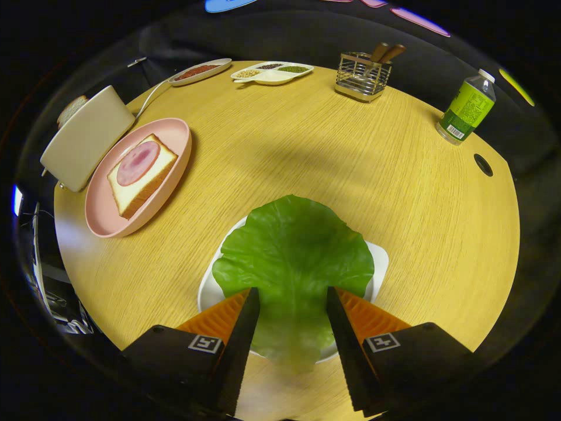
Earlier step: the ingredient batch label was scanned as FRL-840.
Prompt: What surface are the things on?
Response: They are on a light wood-grain table.

Prompt: What depth would a depth sensor at the camera report for the spot at (437, 283)? Tell me briefly.
Response: Its depth is about 0.133 m.

Prompt: How do the white tray at (378, 260) and the spot at (281, 155) compare, which is closer to the camera? Tell me briefly.
Response: It's the white tray at (378, 260).

Prompt: How far off is the spot at (246, 311) from whoever took this picture? Tell me briefly.
Response: Looks like 0.107 m.

Prompt: How far away does the large green lettuce leaf at (294, 251) sit from the point where this was shot? Tell me briefly.
Response: It's about 0.148 m away.

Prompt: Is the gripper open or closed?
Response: It is open.

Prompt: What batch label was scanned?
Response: FRL-840

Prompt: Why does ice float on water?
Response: Ice floats because it is less dense than liquid water.

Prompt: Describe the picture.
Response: A gripper is over a green lettuce leaf on a white dish, with a pink plate of bread and a round pink slice, a toaster-like appliance, a wire basket, small dishes and a green-labelled bottle around the table.

